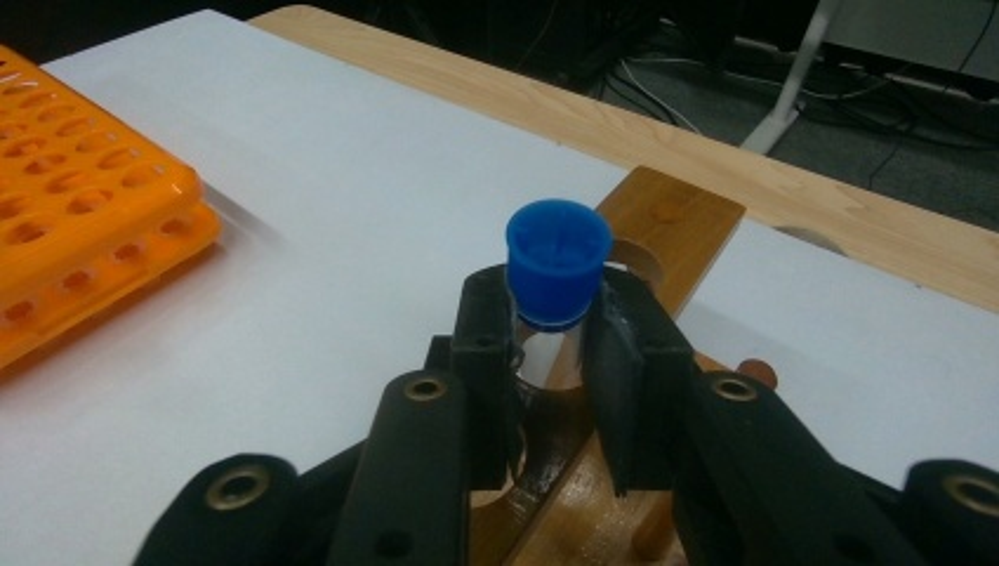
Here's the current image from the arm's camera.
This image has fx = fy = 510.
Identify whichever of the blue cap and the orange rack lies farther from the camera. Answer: The orange rack
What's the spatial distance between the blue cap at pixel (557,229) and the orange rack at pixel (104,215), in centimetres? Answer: Around 21.4 cm
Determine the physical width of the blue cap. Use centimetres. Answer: Around 1.4 cm
